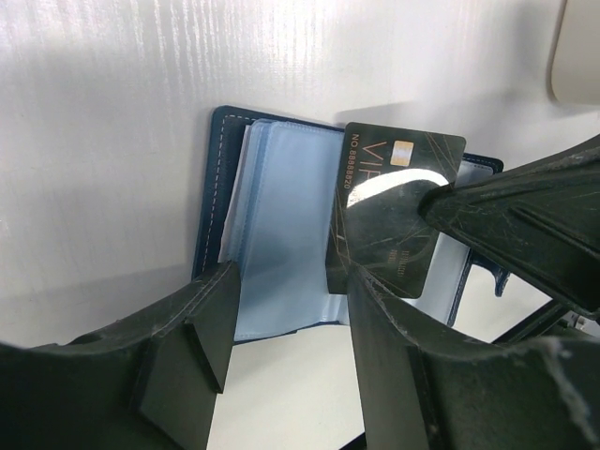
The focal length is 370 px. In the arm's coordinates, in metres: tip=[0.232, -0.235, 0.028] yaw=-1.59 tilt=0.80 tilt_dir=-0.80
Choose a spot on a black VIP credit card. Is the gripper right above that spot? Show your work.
Black VIP credit card: at (390, 164)
Spot straight below the gripper: (270, 253)
Gap right in the picture ≈ 0.054 m
Gap up in the picture ≈ 0.037 m
Picture right, in the arm's axes = (cos(yaw), sin(yaw)) = (cos(-1.59), sin(-1.59)) = (-0.019, -1.000)
Picture up, in the arm's axes = (-sin(yaw), cos(yaw)) = (1.000, -0.019)
Move = gap right * picture right + gap up * picture up = 0.054 * (-0.019, -1.000) + 0.037 * (1.000, -0.019) = (0.036, -0.055) m
New position = tip + move = (0.232, -0.235) + (0.036, -0.055) = (0.268, -0.290) m
Distance to move = sqrt(0.036^2 + (-0.055)^2) = 0.066 m
Lined up (within 0.02 m)? 0.066 >= 0.02, so no
